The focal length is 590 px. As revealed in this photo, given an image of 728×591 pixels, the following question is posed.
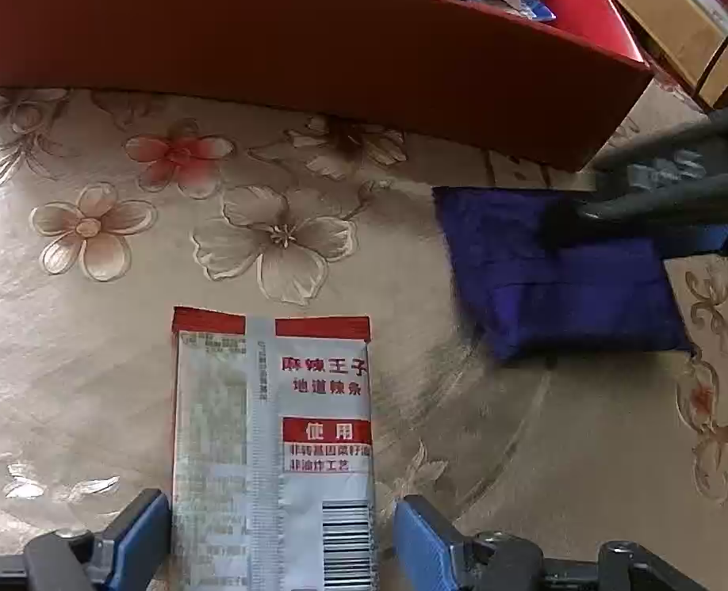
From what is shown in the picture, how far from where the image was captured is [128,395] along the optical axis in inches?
6.34

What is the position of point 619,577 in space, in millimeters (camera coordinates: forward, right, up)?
(83, 44, -44)

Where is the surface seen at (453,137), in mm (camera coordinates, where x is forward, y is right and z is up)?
(245, 39, 68)

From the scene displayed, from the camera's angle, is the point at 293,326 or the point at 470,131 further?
the point at 470,131

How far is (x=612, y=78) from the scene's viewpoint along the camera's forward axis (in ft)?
0.69

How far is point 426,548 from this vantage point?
11.5 cm

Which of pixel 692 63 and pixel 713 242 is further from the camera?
pixel 692 63

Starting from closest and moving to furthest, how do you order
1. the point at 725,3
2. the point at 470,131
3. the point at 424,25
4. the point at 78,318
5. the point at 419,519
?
the point at 419,519 → the point at 78,318 → the point at 424,25 → the point at 470,131 → the point at 725,3

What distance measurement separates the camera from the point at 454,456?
17.9 centimetres

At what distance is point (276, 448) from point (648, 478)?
0.14 meters

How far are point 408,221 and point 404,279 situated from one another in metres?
0.03

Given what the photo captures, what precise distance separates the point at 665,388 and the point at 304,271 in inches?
5.94

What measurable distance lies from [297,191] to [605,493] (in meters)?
0.15

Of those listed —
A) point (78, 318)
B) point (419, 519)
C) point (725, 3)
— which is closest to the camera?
point (419, 519)

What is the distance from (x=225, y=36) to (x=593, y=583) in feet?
0.67

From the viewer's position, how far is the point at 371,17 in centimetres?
19.4

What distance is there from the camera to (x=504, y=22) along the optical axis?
0.630ft

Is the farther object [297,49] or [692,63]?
[692,63]

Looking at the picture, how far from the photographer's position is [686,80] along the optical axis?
0.42m

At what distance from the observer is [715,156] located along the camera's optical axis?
13.0cm

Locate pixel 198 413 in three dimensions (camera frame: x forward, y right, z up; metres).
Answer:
(0.158, -0.046, -0.033)

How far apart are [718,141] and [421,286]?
113 millimetres

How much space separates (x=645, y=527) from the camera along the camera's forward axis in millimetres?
184
